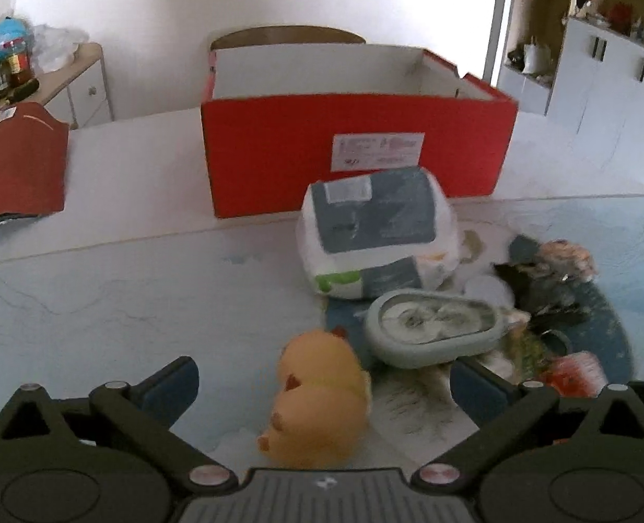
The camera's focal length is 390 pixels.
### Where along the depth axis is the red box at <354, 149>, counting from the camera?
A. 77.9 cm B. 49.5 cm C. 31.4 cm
C.

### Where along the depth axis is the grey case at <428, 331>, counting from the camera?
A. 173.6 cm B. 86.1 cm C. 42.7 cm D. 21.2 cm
D.

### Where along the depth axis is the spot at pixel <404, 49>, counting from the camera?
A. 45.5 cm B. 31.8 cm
A.

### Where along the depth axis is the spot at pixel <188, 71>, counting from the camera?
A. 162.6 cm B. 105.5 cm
B.

